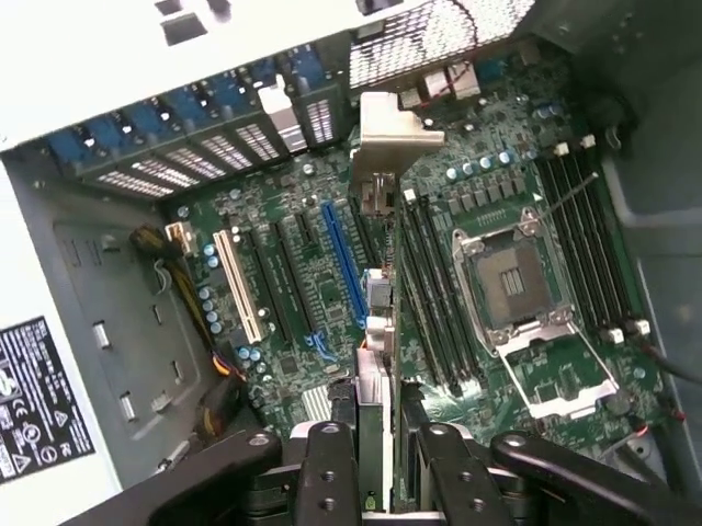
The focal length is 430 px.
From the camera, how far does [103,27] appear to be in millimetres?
333

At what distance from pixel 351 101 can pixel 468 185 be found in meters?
0.106

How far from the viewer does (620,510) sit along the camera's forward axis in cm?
7.7

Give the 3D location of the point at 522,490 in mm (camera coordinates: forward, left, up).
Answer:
(94, -38, -49)

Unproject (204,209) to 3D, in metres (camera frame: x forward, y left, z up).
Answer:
(0.325, 0.110, 0.044)

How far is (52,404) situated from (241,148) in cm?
16.8

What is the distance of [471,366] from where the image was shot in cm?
32.7

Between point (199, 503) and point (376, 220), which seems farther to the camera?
point (376, 220)

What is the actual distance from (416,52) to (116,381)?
247mm

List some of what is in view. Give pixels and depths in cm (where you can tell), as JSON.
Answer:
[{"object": "gpu", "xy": [377, 317]}, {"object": "vent wall", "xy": [451, 33], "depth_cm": 24.9}]

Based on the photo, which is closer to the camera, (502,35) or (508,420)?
(502,35)

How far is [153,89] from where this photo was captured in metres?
0.176

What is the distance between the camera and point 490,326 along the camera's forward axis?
32.6cm

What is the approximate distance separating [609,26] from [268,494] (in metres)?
0.290

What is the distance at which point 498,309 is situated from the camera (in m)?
0.325

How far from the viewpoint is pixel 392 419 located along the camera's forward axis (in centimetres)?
13.3

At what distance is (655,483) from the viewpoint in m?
0.346

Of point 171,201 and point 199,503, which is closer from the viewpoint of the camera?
point 199,503
